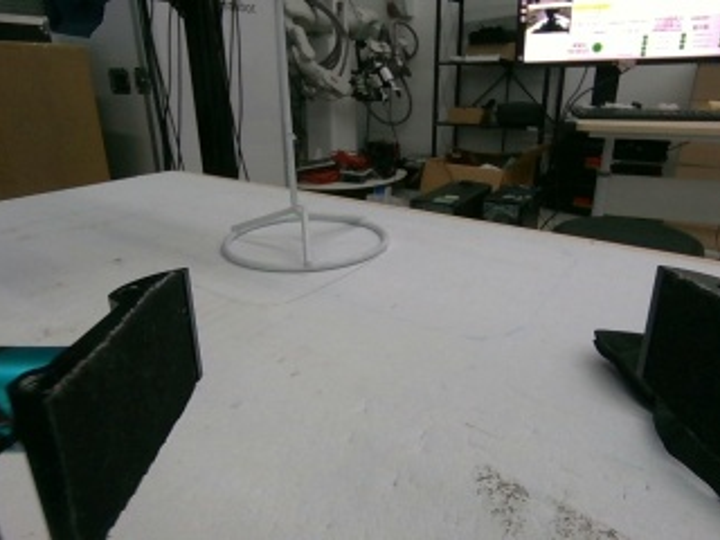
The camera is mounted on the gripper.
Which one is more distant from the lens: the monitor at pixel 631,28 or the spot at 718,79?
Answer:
the spot at 718,79
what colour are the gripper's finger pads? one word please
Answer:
black
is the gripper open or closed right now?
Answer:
the gripper is open.
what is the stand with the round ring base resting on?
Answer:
it's resting on the table.
